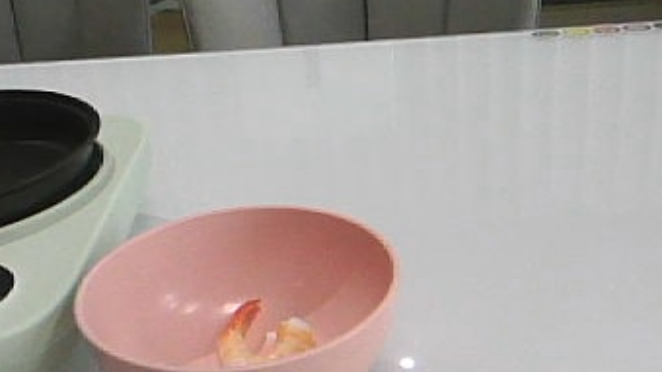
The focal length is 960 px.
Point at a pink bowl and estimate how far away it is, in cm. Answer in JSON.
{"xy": [154, 304], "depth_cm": 43.1}
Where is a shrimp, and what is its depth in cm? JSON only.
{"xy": [294, 334], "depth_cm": 42.8}
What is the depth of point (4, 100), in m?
0.57
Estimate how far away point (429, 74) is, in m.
0.80
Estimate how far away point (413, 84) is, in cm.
78.2
